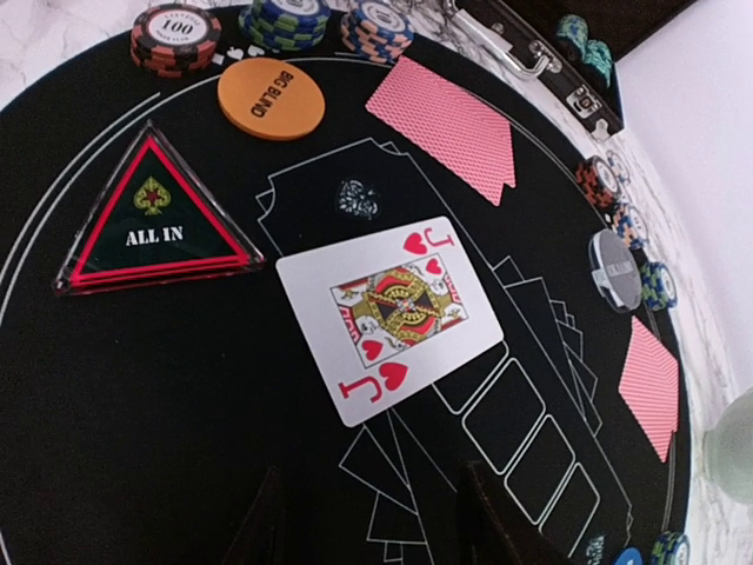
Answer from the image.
Operator: Quick one: lateral offset from the jaws to the black triangle at (155,228)?
Robot: Left 6.9 cm.
Operator: how much to nudge the hand left or right for the orange disc at (271,99)
Robot: Left 4.1 cm.
Operator: Relative to the claw's center line in the wrist camera, how far up or down is the orange disc at (271,99)?
Robot: Up 8.7 cm.
Operator: gripper pushed 22 cm where it points... still short of the orange disc at (271,99)?
Robot: Nope.
